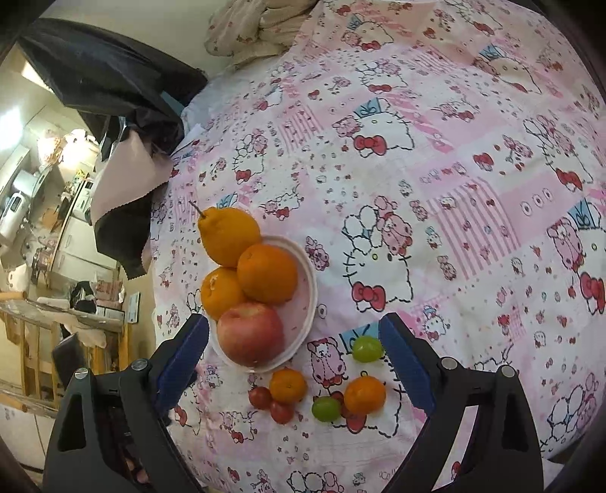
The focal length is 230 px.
viewer distance to point (250,106): 577 millimetres
dist point (165,193) to point (368,436): 702 millimetres
point (165,193) camera distance: 582 millimetres
point (368,436) depth (from camera): 187 millimetres
depth at point (369,283): 264 millimetres
